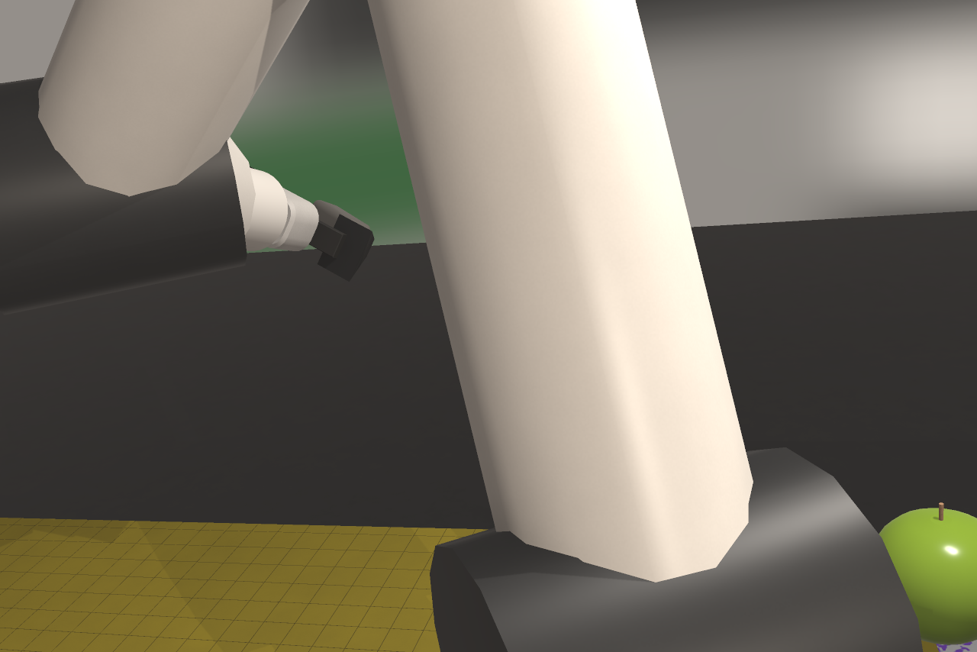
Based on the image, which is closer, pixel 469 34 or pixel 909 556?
pixel 469 34

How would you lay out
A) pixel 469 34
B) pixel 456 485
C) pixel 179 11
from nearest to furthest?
pixel 469 34 < pixel 179 11 < pixel 456 485

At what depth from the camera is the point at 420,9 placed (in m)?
0.292

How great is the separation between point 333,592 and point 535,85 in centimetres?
53.3

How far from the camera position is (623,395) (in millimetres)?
282

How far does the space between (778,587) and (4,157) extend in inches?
13.95

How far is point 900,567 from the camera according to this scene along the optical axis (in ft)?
1.903

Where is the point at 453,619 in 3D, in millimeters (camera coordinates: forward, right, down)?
(320, -11, 91)

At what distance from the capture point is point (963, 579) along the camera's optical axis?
1.847 feet

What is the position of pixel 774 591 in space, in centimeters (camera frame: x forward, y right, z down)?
(28.2, 7.8, 7.3)

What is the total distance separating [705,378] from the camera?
0.295 meters

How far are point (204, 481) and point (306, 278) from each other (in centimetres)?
217.1

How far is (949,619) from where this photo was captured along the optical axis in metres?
0.567

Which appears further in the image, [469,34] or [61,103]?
[61,103]

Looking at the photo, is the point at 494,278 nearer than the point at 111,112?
Yes

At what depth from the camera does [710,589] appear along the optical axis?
0.280m

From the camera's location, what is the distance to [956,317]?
3489mm

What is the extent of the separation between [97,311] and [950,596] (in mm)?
4915

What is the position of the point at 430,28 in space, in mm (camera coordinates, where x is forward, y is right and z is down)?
(291, -16, -84)

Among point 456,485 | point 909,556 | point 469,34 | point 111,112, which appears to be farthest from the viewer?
point 456,485

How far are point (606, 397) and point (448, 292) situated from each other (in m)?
0.059

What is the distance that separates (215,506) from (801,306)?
2195 mm

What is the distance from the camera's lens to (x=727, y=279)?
4214 millimetres
